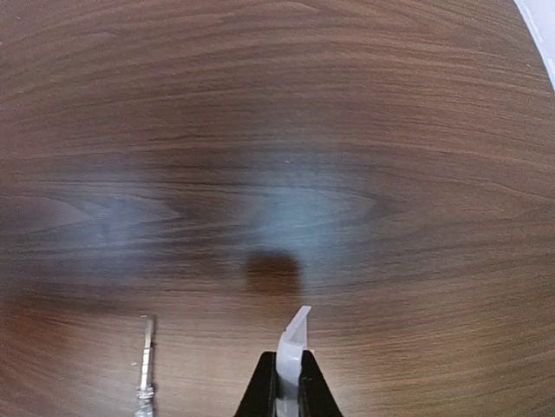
1. Identify the one closer to the camera: the point at (217, 291) or the point at (504, 18). Answer in JSON.
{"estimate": "point at (217, 291)"}
2. Could you estimate how far the point at (177, 196) is from the camera? Measure in metres. No need to be exact. Answer in JSON.
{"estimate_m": 0.21}
3. The point at (228, 338) and the point at (113, 82): how much farther off is the second one? Measure in metres. No need to be exact. Answer in JSON.
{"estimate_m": 0.03}
4. How far off is the point at (255, 177) from whoever took this picture? Measure in metres. No need to be exact. Answer in JSON.
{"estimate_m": 0.21}
5. Tell me how far into the scene the point at (433, 363) sits, measured from the camera. Measure in metres. No need to be exact. Answer in JSON.
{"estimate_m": 0.19}
